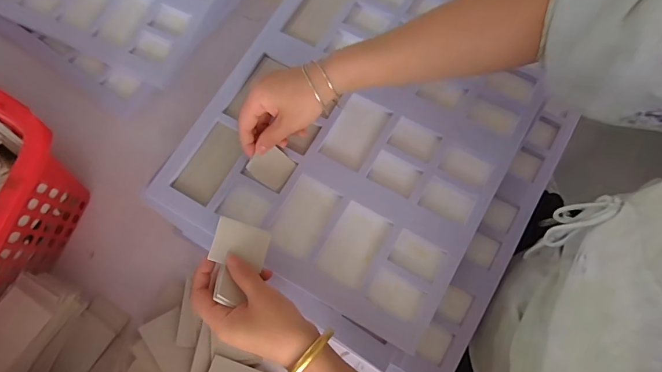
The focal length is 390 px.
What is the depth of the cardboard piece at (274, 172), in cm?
45.1
